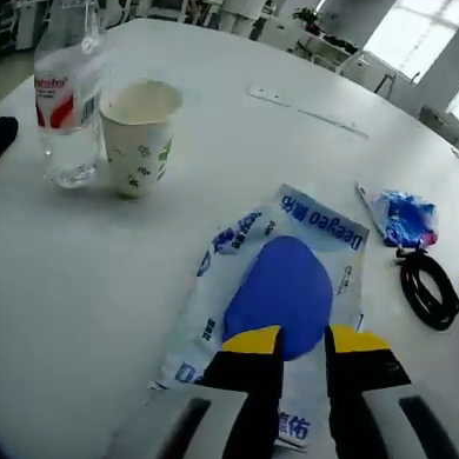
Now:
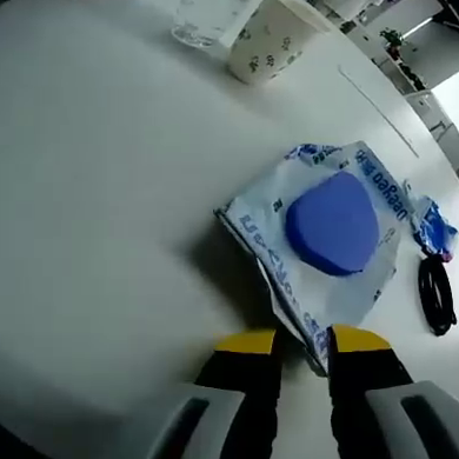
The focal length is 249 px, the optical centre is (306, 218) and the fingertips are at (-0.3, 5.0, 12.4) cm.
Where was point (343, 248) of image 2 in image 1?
[296, 324]
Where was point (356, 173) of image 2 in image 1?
[286, 229]
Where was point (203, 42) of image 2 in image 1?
[85, 175]
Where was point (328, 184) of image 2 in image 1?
[259, 262]
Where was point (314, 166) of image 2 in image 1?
[238, 251]
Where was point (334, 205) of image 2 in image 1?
[273, 281]
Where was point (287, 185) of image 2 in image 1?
[215, 292]
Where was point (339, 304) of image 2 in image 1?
[303, 392]
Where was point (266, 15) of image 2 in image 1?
[110, 135]
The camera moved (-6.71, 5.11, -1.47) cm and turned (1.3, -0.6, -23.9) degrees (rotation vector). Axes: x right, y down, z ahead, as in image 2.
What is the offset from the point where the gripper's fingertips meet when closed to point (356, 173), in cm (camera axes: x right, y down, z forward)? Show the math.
Match in image 1: (286, 229)
Lens distortion: small
Without the rotation = (286, 229) rotated by (-1.3, 0.6, 23.9) degrees = (285, 226)
Parallax in x = 285 - 356 = -71 px
Pixels from centre = 285 - 306 = -21 px
Depth = (focal length × move right - pixels from centre × move ahead) / parallax = (249 × (-6.71) - (-21) × (-1.47)) / (-71) = (-1670.79 - 30.87) / (-71) = -1701.66 / (-71) = 24.0 cm
Right of the camera = (x - centre x) × depth / focal length = (356 - 306) × 24.0 / 249 = 4.8 cm
Down from the camera = (y - centre y) × depth / focal length = (173 - 218) × 24.0 / 249 = -4.3 cm
Offset = (right, down, depth) - fingertips = (4.8, -4.3, 24.0) - (-0.3, 5.0, 12.4) = (5.1, -9.3, 11.6) cm
Would the fingertips close on that exact spot? no
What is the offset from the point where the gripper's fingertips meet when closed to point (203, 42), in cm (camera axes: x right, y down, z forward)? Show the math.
Match in image 1: (85, 175)
Lens distortion: too large to triangulate
Depth by eye ≈ 16.6 cm
Right of the camera ≈ -9.2 cm
Down from the camera ≈ -15.6 cm
Offset = (right, down, depth) - fingertips = (-9.2, -15.6, 16.6) - (-0.3, 5.0, 12.4) = (-8.9, -20.6, 4.2) cm
Would the fingertips close on that exact spot? no
